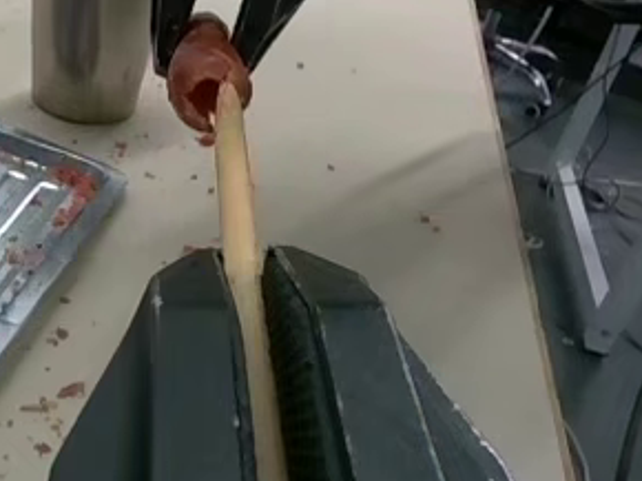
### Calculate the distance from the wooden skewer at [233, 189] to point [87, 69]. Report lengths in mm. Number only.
259

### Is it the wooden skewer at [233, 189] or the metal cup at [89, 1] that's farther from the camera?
metal cup

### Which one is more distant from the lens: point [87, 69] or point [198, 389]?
point [87, 69]

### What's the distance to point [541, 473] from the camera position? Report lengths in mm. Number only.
265

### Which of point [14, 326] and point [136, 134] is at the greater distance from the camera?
point [136, 134]

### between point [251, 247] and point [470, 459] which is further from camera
point [251, 247]

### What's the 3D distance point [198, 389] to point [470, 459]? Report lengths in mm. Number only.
21

